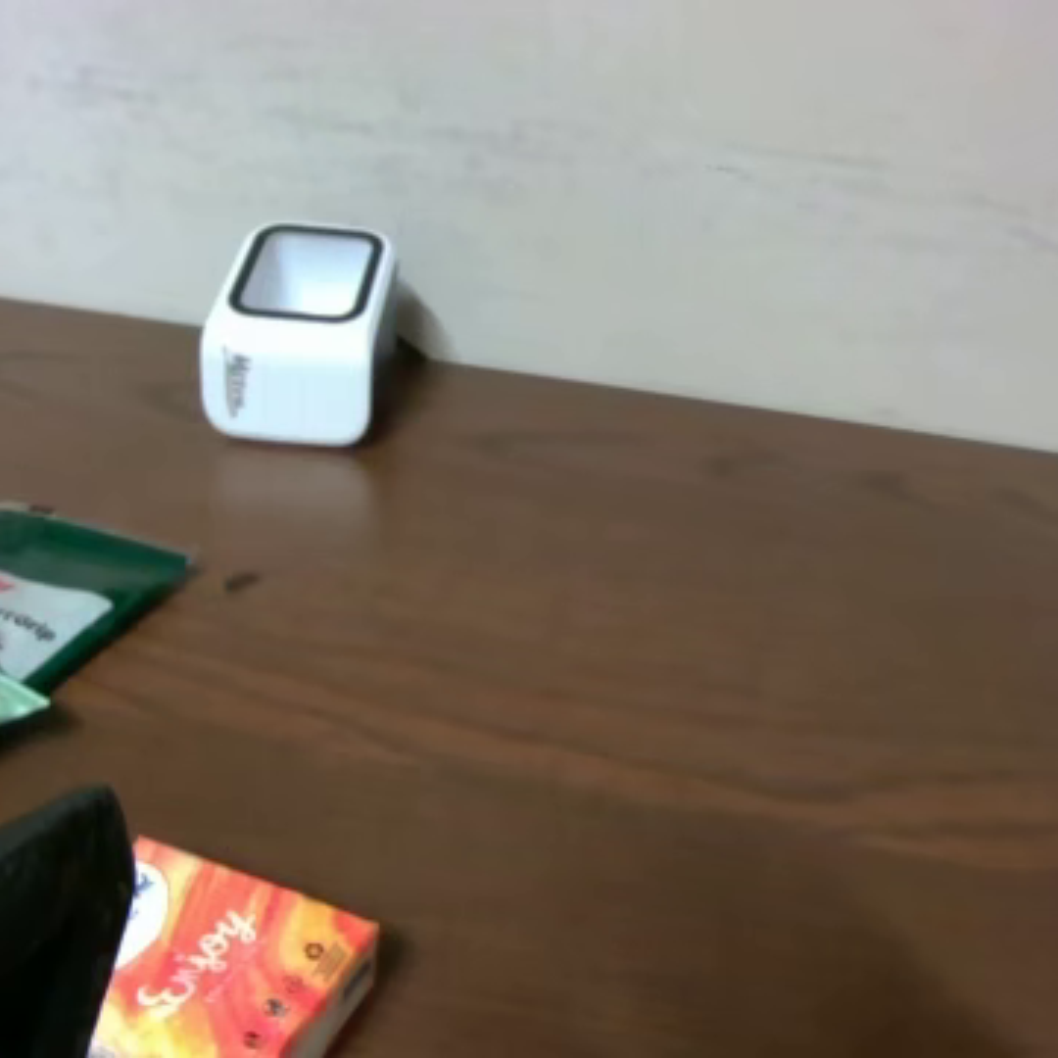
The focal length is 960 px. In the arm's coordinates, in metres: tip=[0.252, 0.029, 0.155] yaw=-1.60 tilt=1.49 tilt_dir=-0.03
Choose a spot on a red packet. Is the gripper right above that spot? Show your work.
Red packet: at (245, 959)
Spot straight below the gripper: below the picture
Error right in the picture ≈ -0.076 m
Error up in the picture ≈ 0.077 m
Picture right, in the arm's axes = (cos(yaw), sin(yaw)) = (cos(-1.60), sin(-1.60)) = (-0.029, -1.000)
Picture up, in the arm's axes = (-sin(yaw), cos(yaw)) = (1.000, -0.029)
Move = error right × picture right + error up × picture up = -0.076 × (-0.029, -1.000) + 0.077 × (1.000, -0.029) = (0.079, 0.074) m
New position = tip + move = (0.252, 0.029) + (0.079, 0.074) = (0.331, 0.103) m
Distance to move = √(0.079² + 0.074²) = 0.108 m
Lined up (within 0.02 m)? 0.108 ≥ 0.02, so no
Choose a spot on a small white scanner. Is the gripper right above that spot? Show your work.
Small white scanner: at (298, 327)
Spot straight below the gripper: below the picture
Error right in the picture ≈ -0.152 m
Error up in the picture ≈ 0.403 m
Picture right, in the arm's axes = (cos(yaw), sin(yaw)) = (cos(-1.60), sin(-1.60)) = (-0.029, -1.000)
Picture up, in the arm's axes = (-sin(yaw), cos(yaw)) = (1.000, -0.029)
Move = error right × picture right + error up × picture up = -0.152 × (-0.029, -1.000) + 0.403 × (1.000, -0.029) = (0.407, 0.140) m
New position = tip + move = (0.252, 0.029) + (0.407, 0.140) = (0.659, 0.169) m
Distance to move = √(0.407² + 0.140²) = 0.430 m
Lined up (within 0.02 m)? 0.430 ≥ 0.02, so no
